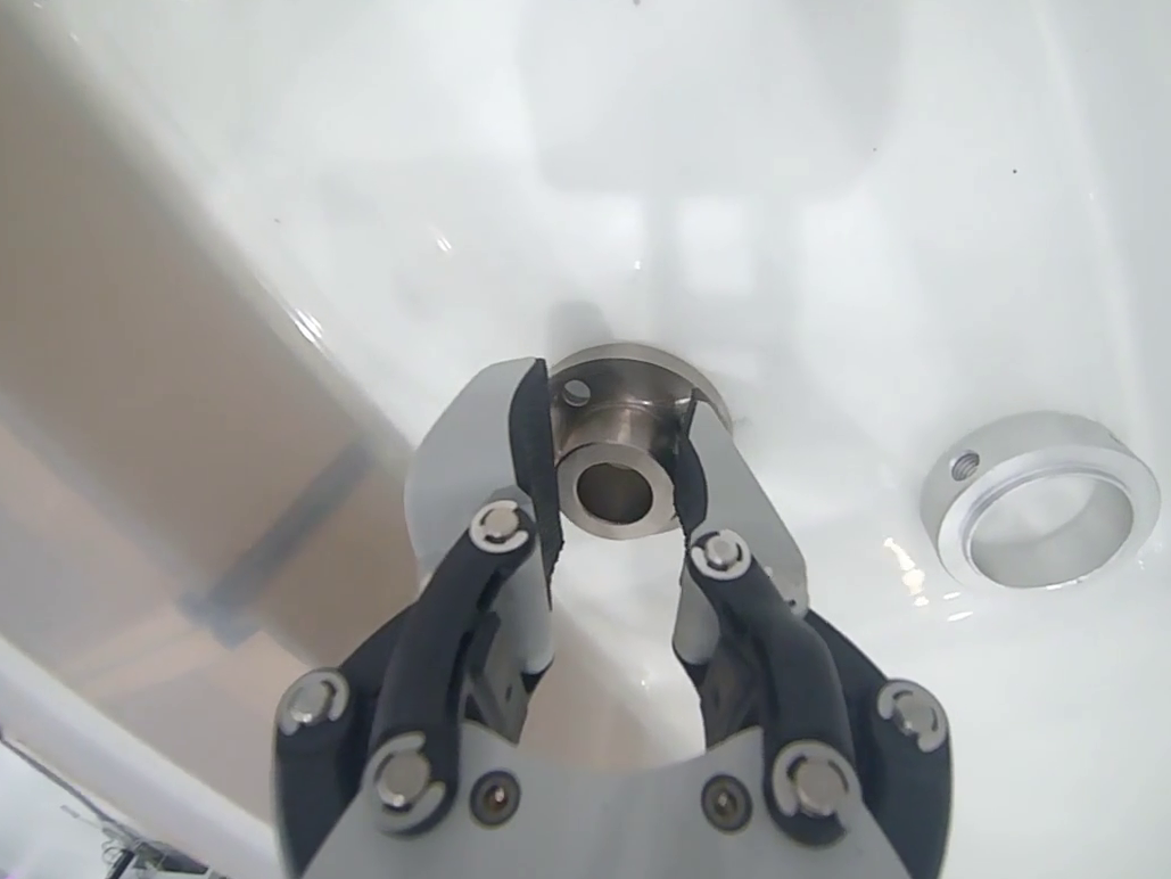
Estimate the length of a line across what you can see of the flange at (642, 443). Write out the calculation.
Actual size ≈ 4.8 cm
Edge pixels: (633, 344), (651, 533)
Apparent size = √((651 - 633)² + (533 - 344)²) = 190 px
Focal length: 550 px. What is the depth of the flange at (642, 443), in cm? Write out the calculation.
Distance = focal length × actual size / apparent size = 550 × 4.8 / 190 = 13.9 cm
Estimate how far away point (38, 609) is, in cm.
8.3
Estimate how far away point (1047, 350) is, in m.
0.12
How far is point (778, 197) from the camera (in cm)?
11.2
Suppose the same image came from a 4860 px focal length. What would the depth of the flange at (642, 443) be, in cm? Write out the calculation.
Distance = focal length × actual size / apparent size = 4860 × 4.8 / 190 = 122.8 cm
